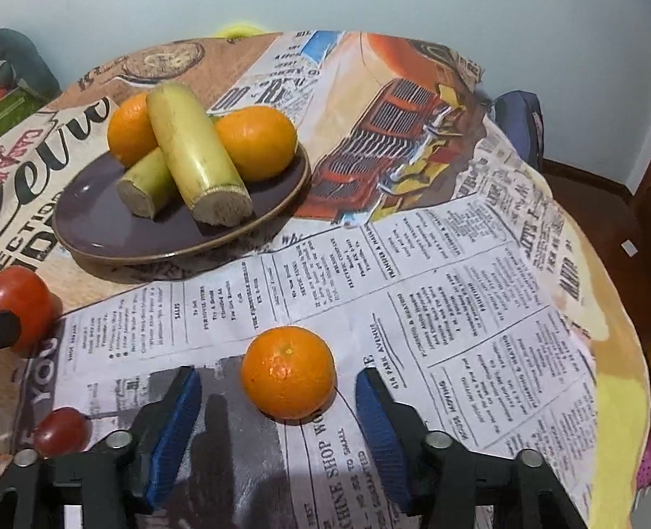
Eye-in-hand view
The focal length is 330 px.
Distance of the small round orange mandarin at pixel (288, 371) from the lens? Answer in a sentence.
The camera is separated from the small round orange mandarin at pixel (288, 371) by 11.4 cm.
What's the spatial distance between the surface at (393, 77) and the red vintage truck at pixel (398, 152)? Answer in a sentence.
The real-world distance between the surface at (393, 77) and the red vintage truck at pixel (398, 152) is approximately 14.8 cm.
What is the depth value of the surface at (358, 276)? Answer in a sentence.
Looking through the camera, the surface at (358, 276) is about 17.1 cm away.
